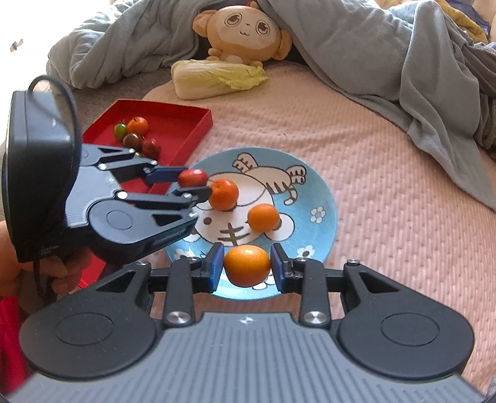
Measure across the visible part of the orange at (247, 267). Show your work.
Physical span ≈ 2.6 cm
Opposite edges: (242, 245), (252, 286)
Span in pixels = sqrt((252 - 242)^2 + (286 - 245)^2) = 42 px
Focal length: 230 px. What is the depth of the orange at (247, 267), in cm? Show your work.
Depth = focal length * physical span / span in pixels = 230 * 2.6 / 42 = 14.2 cm
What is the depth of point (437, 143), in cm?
27.9
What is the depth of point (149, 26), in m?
0.511
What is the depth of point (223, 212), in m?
0.290
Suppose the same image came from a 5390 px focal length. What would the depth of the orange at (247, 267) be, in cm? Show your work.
Depth = focal length * physical span / span in pixels = 5390 * 2.6 / 42 = 333.7 cm
